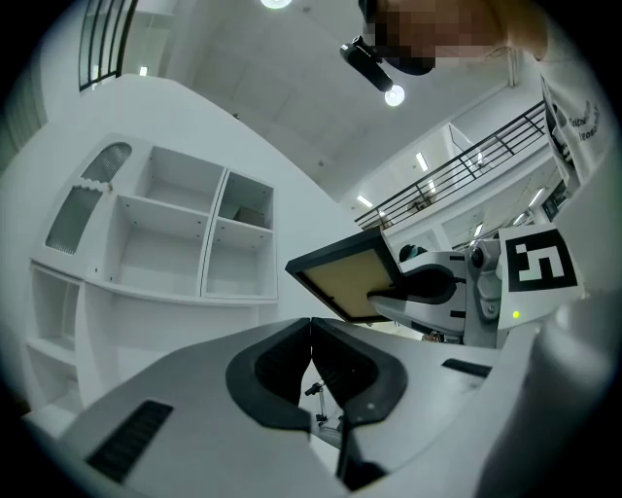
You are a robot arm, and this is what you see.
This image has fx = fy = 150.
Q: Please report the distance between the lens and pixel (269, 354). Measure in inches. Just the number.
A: 2.4
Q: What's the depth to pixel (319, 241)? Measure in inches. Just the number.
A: 56.3
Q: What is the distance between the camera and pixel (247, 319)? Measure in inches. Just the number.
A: 29.7
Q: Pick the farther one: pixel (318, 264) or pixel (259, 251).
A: pixel (259, 251)
